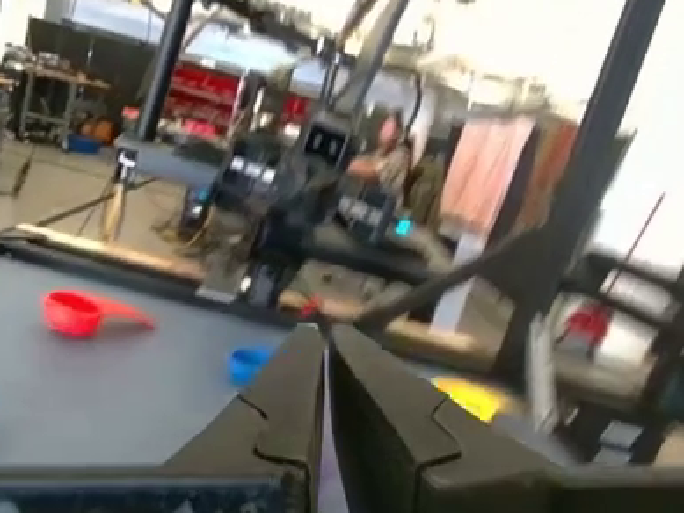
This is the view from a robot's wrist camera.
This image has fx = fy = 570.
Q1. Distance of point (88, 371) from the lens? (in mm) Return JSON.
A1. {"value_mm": 489}

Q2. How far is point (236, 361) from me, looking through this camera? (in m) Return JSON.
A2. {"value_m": 0.579}

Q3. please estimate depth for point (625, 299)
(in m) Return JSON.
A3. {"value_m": 0.920}

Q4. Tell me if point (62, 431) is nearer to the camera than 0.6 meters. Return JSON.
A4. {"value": true}

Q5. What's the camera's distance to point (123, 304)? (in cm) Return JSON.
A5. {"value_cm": 66.1}

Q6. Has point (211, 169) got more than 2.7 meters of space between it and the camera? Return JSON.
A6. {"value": false}

